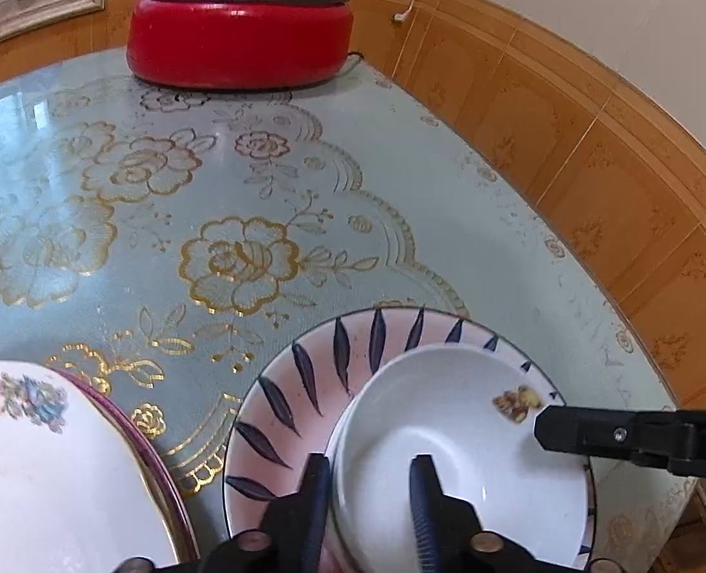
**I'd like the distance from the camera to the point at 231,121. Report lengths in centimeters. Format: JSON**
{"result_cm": 42.3}

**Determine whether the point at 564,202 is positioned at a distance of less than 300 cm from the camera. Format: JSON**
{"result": true}

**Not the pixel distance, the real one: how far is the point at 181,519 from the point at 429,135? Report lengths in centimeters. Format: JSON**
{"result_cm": 52.5}

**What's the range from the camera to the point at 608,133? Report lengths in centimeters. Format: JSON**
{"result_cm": 89.2}

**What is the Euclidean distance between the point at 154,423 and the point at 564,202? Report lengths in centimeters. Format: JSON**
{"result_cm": 122.7}

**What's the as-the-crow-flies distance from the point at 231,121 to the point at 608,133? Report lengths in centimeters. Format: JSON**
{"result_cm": 99.8}

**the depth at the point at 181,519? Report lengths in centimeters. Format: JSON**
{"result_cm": 13.3}

